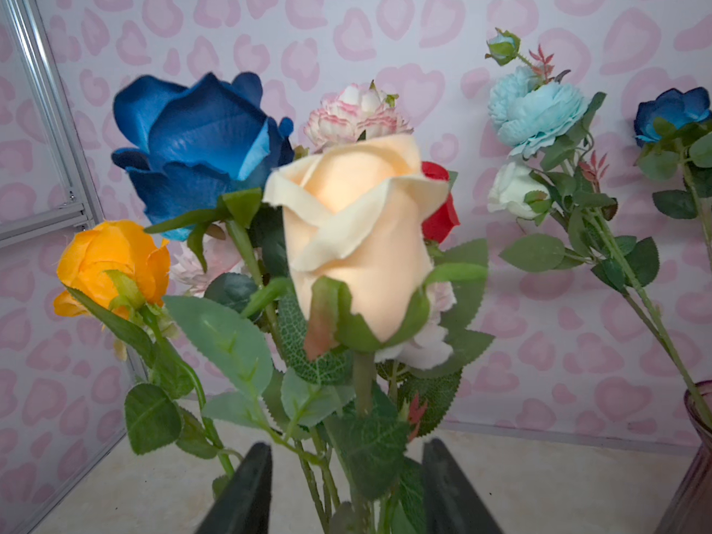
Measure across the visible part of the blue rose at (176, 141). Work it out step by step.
Actual size ≈ 6.0 cm
Edges: (112, 160), (268, 116)
Size in the image = √((268 − 112)² + (160 − 116)²) = 162 px
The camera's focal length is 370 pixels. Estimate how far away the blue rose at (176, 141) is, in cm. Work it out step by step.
Distance from the camera = focal length × actual size ÷ size in the image = 370 × 6.0 ÷ 162 = 13.7 cm
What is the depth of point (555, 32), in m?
0.44
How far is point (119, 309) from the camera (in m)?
0.22
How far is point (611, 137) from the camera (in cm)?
45.7
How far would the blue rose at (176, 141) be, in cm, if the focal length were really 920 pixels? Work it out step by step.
Distance from the camera = focal length × actual size ÷ size in the image = 920 × 6.0 ÷ 162 = 34.1 cm
